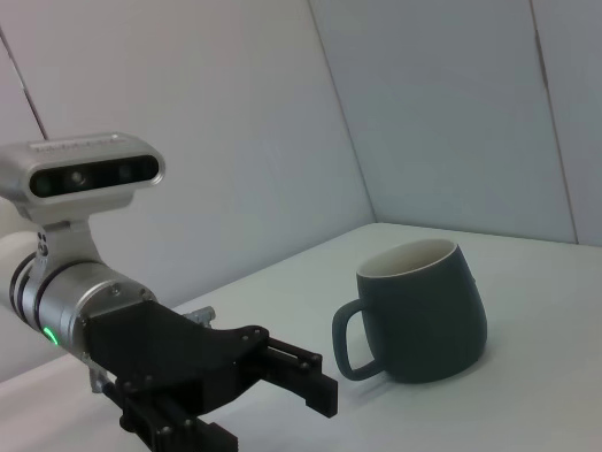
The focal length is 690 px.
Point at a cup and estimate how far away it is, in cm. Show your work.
Location: (419, 303)
Opposite edges: (332, 331), (480, 299)
Apparent size = √((480 - 332)² + (331 - 299)²) = 151 px
Physical size ≈ 11.6 cm
Depth = focal length × physical size / apparent size = 690 × 11.6 / 151 = 53.0 cm
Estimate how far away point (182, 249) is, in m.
0.905
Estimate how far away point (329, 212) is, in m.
1.001
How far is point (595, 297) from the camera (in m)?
0.580
